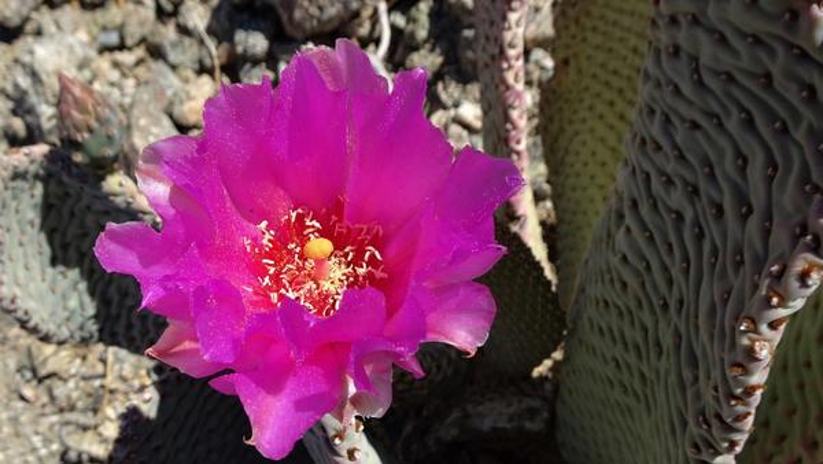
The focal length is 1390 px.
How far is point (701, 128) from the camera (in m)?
0.235
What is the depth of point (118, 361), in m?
0.326
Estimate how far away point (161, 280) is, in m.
0.217
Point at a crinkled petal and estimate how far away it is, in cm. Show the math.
Location: (395, 158)
Endpoints: (379, 224), (420, 70)
Size in pixels = sqrt((420 - 379)^2 + (224 - 70)^2) = 159 px
Physical size: about 2.7 cm
Distance from the camera = focal length * physical size / size in pixels = 1390 * 2.7 / 159 = 23.6 cm
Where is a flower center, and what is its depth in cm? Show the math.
Location: (313, 260)
Endpoints: (253, 261), (382, 258)
Size in pixels = sqrt((382 - 253)^2 + (261 - 258)^2) = 129 px
Physical size: about 2.4 cm
Distance from the camera = focal length * physical size / size in pixels = 1390 * 2.4 / 129 = 25.9 cm
